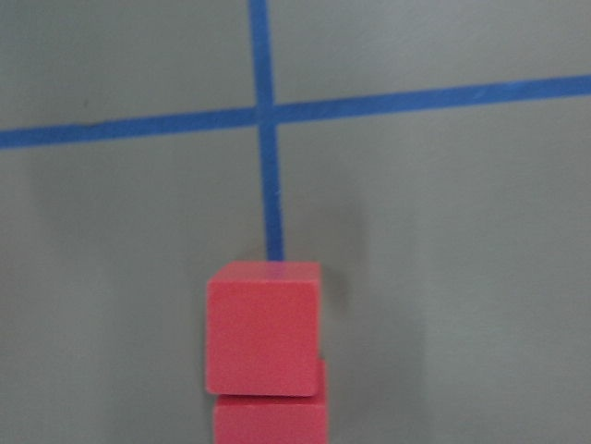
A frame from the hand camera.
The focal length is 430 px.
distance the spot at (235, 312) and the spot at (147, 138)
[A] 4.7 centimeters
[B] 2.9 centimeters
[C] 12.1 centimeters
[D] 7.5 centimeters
C
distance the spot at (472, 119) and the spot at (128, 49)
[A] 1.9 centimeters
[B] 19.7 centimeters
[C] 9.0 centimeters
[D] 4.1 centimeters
B
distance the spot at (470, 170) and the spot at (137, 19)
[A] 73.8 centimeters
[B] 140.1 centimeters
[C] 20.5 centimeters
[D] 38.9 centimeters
C
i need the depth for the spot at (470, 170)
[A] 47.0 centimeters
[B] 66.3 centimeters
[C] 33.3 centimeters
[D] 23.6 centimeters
D
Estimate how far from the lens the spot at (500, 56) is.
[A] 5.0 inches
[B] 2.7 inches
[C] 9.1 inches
C
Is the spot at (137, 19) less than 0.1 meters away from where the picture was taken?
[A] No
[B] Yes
A
